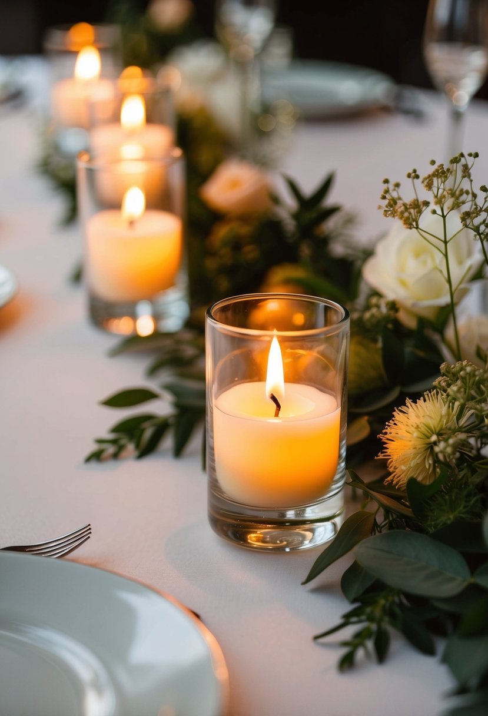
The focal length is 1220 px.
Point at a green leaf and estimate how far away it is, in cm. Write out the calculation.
Location: (414, 563)
Endpoints: (356, 547), (470, 579)
Size in pixels = √((470 - 356)² + (579 - 547)²) = 118 px
True size ≈ 4.5 cm
Distance = focal length × true size / size in pixels = 1220 × 4.5 / 118 = 46.5 cm
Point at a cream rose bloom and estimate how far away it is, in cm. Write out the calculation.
Location: (421, 268)
Endpoints: (378, 291), (473, 239)
Size in pixels = √((473 - 378)² + (291 - 239)²) = 108 px
True size ≈ 5.2 cm
Distance = focal length × true size / size in pixels = 1220 × 5.2 / 108 = 58.7 cm
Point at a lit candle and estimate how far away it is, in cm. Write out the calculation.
Location: (276, 440)
Endpoints: (275, 337), (276, 507)
Size in pixels = √((276 - 275)² + (507 - 337)²) = 170 px
True size ≈ 7.2 cm
Distance = focal length × true size / size in pixels = 1220 × 7.2 / 170 = 51.7 cm
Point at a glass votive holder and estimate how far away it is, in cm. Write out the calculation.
Location: (276, 418)
Endpoints: (276, 294), (276, 549)
Size in pixels = 549 - 294 = 255 px
True size ≈ 10.9 cm
Distance = focal length × true size / size in pixels = 1220 × 10.9 / 255 = 52.1 cm
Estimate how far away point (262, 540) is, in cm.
52.5
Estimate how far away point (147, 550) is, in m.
0.534
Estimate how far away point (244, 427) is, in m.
0.513
